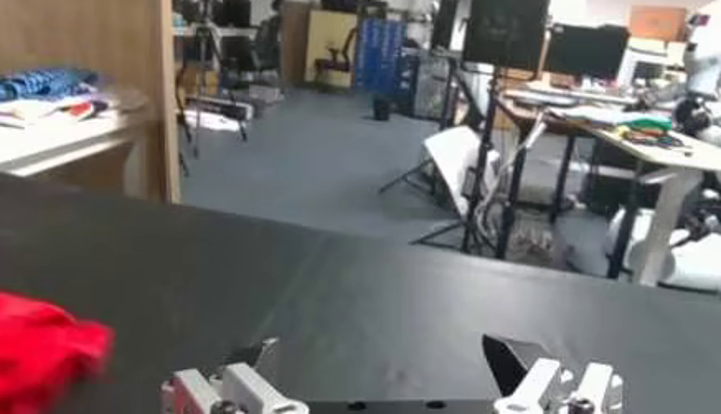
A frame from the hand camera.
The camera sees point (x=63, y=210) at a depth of 0.629 m.
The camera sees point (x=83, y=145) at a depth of 1.041 m.
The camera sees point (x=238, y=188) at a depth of 3.269 m.
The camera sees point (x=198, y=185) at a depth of 3.220 m.
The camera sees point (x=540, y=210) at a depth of 3.432 m.
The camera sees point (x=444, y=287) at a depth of 0.550 m.
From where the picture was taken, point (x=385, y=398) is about 0.381 m away.
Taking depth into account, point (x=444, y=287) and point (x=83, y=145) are 0.814 m apart.
